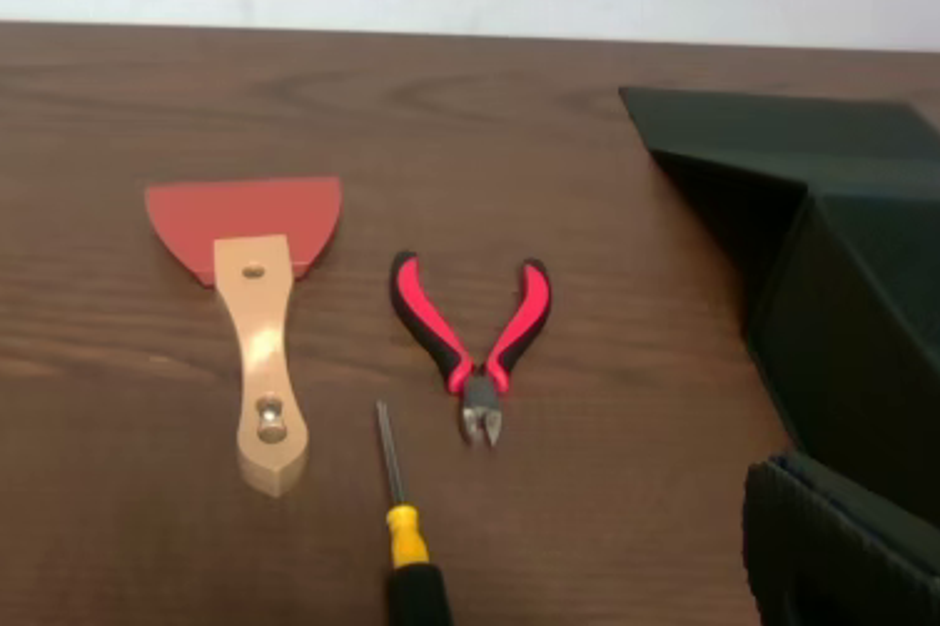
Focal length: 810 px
Q: Please say distance from gripper finger tip until the wooden handle at pixel <253, 260>. [inches] No need to be exact. Spell it out.
A: Eleven inches
Q: What advance is still needed to bring the fingertips level with the screwdriver at pixel <417, 602>, in inches? No need to be exact. Spell it out.
A: Four inches
Q: Please tell me if, in the camera image, the end effector must shift up or down to be aimed at the screwdriver at pixel <417, 602>.
A: Down
